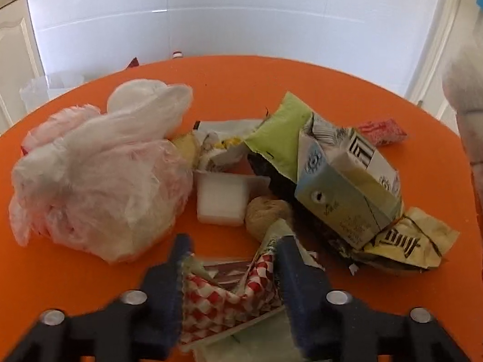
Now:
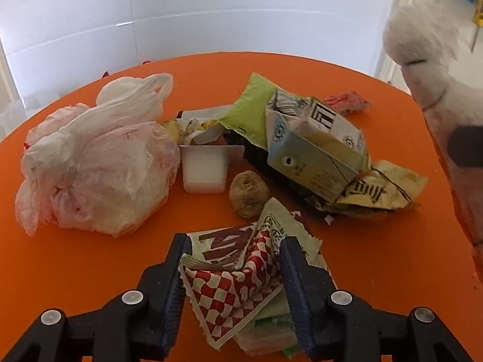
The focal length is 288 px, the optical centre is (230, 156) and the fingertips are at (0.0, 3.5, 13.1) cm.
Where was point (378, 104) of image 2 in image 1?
[417, 139]
